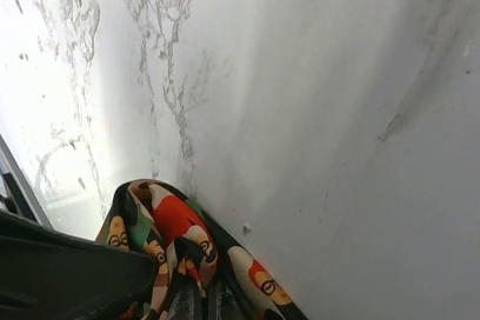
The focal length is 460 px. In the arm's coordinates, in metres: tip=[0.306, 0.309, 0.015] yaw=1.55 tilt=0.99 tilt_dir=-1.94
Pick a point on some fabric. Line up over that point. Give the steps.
Fabric: pixel (154, 220)
Spot straight below the gripper: (208, 291)
Error right in the image ≈ -0.021 m
Error up in the image ≈ 0.019 m
Image right, in the arm's axes = (cos(yaw), sin(yaw)) = (cos(1.55), sin(1.55)) = (0.021, 1.000)
Image up, in the arm's axes = (-sin(yaw), cos(yaw)) = (-1.000, 0.021)
Move = error right · image right + error up · image up = -0.021 · (0.021, 1.000) + 0.019 · (-1.000, 0.021) = (-0.019, -0.021) m
Target = tip + move = (0.306, 0.309) + (-0.019, -0.021) = (0.287, 0.288) m
Distance to move = √((-0.019)² + (-0.021)²) = 0.028 m
Already lined up (within 0.02 m)? 0.028 ≥ 0.02, so no
